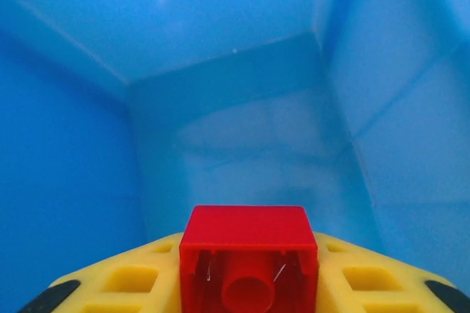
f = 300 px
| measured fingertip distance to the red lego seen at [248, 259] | 2.3 cm |
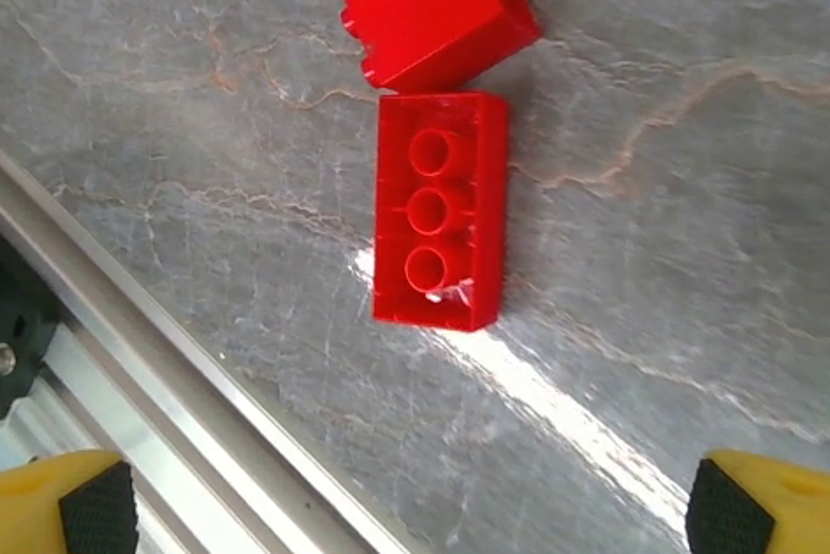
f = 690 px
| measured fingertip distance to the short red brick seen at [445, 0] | 12.1 cm |
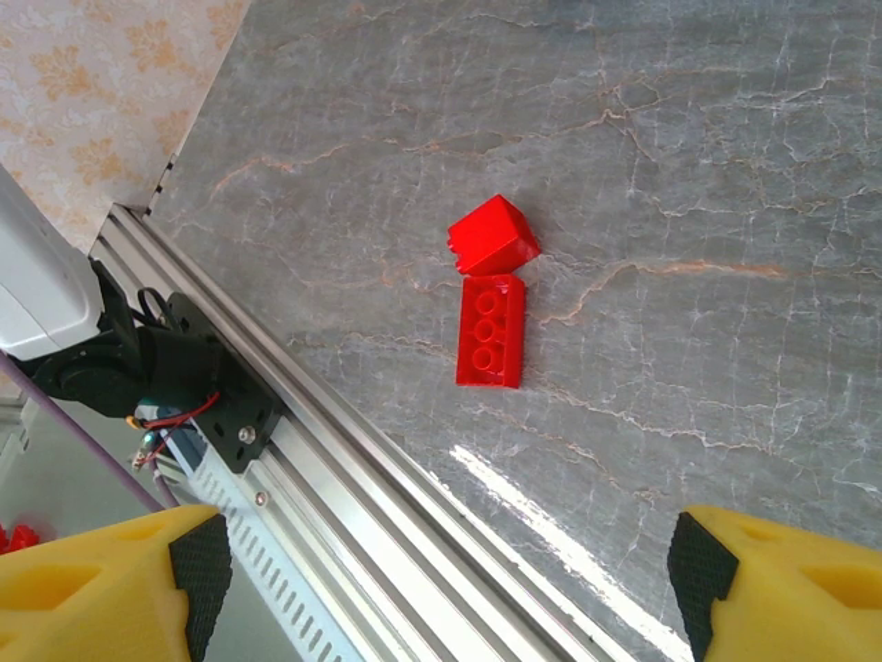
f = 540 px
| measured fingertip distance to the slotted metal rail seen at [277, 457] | 35.1 cm |
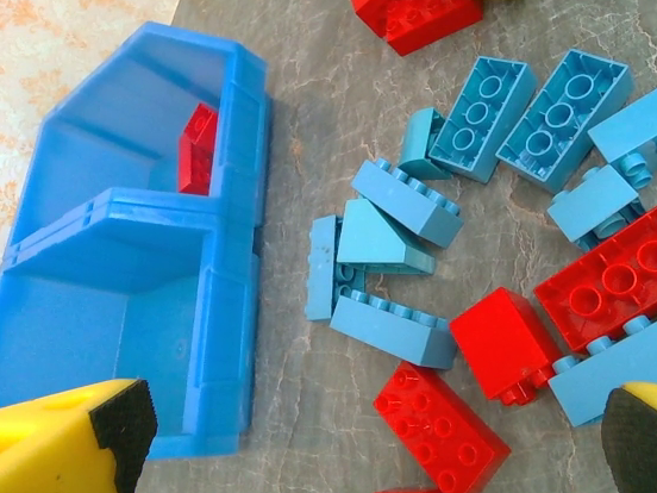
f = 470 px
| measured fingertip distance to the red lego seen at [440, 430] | 14.1 cm |
